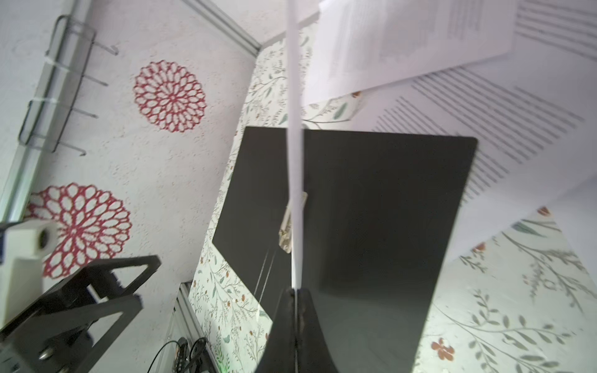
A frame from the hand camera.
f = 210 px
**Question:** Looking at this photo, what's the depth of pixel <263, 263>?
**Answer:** approx. 38.7 cm

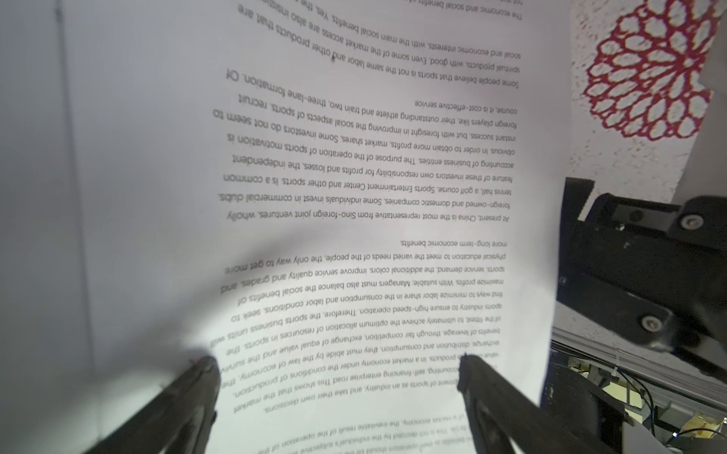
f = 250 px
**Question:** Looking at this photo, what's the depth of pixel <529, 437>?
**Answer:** approx. 6.2 cm

